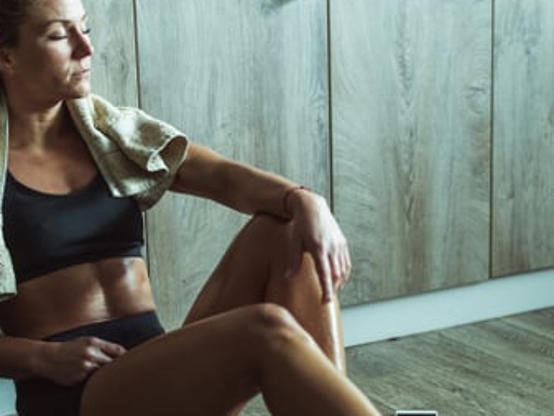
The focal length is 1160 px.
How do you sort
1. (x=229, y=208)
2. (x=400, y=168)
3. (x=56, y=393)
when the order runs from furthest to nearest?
1. (x=400, y=168)
2. (x=229, y=208)
3. (x=56, y=393)

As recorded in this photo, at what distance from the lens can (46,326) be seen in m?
2.06

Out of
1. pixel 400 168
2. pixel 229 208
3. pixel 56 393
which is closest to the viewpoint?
pixel 56 393

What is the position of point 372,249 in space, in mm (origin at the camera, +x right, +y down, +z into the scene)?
(231, 100, 2796)

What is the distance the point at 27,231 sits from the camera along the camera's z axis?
2049mm

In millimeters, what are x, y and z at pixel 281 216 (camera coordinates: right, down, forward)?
(9, 15, 2054)

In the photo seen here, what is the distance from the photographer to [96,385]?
5.92 feet

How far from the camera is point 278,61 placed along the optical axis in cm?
258

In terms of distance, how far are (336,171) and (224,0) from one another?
0.49m

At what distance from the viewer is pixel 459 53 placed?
2.82 meters

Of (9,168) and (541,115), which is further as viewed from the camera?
(541,115)

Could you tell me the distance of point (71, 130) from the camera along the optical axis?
86.3 inches

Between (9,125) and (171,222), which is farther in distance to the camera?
(171,222)

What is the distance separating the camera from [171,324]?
2574 mm

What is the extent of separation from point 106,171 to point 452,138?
1039 millimetres

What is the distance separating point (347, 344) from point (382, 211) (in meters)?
0.34

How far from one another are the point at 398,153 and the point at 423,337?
48 centimetres

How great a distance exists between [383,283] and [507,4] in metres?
0.75

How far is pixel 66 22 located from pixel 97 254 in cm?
42

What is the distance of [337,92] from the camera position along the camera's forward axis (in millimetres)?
2677

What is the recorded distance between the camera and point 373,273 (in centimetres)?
281

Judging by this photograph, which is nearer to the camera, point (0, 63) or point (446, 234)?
point (0, 63)

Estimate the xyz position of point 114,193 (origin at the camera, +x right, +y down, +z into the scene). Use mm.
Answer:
(-300, -27, 2146)
